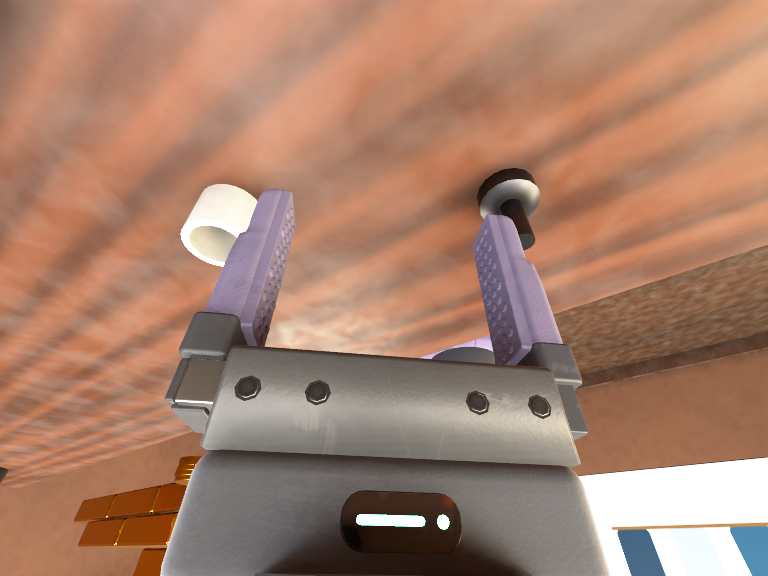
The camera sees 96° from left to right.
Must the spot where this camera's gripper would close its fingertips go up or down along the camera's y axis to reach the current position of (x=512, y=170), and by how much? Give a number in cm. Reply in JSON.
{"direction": "up", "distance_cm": 3.7}

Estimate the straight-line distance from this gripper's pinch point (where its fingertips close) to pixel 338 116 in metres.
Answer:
0.069

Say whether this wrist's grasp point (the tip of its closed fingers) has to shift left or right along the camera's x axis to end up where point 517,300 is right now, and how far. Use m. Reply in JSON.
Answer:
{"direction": "right", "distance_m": 0.037}

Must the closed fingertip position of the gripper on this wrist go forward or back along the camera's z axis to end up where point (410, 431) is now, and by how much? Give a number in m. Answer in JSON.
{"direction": "back", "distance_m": 0.065}

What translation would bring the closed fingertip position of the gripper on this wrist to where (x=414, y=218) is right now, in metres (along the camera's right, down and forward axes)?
(0.017, -0.017, 0.082)

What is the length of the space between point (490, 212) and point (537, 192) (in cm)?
2.5

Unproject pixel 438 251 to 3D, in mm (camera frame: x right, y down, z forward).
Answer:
(37, -25, 232)

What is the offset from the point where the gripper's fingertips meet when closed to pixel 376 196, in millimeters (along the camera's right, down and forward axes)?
(-6, -27, 69)

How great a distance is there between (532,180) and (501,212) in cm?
2.2

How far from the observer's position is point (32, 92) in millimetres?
155

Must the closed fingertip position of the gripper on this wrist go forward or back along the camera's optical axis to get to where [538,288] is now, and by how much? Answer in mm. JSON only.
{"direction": "back", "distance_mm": 25}

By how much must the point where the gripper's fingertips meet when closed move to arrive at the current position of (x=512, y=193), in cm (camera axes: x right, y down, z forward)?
(6.5, -2.4, 5.1)

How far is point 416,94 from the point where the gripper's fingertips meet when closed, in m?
0.068

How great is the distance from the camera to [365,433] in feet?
0.203

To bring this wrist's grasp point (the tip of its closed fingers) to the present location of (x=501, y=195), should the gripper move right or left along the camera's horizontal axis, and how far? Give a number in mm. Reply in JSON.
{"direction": "right", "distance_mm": 60}

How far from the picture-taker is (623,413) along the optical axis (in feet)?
6.769

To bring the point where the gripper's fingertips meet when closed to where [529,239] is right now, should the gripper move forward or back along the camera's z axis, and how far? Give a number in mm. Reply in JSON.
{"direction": "forward", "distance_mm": 40}

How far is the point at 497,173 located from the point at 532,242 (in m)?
0.043

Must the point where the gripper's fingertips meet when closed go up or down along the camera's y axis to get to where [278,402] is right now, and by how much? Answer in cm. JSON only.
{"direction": "down", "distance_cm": 4.7}

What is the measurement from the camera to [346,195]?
0.197 meters
